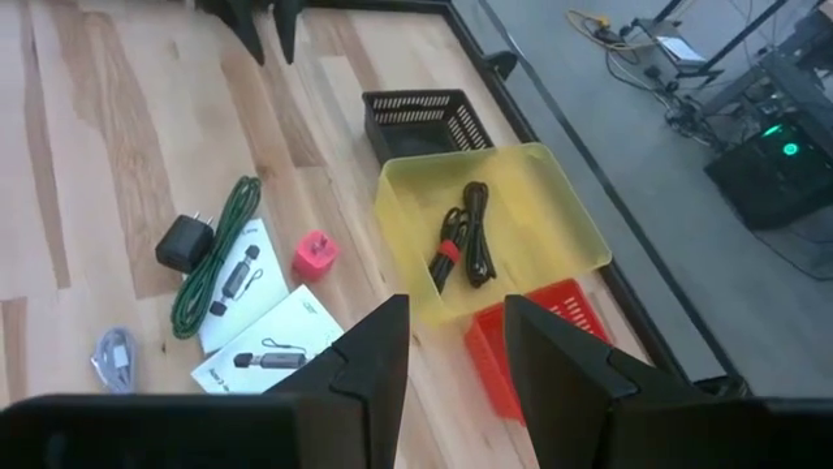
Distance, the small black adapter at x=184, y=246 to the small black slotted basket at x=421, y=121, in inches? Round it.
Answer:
14 in
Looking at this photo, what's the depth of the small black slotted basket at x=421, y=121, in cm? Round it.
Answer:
60 cm
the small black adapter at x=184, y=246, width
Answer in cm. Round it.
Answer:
3 cm
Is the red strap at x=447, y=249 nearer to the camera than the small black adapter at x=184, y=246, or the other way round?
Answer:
the small black adapter
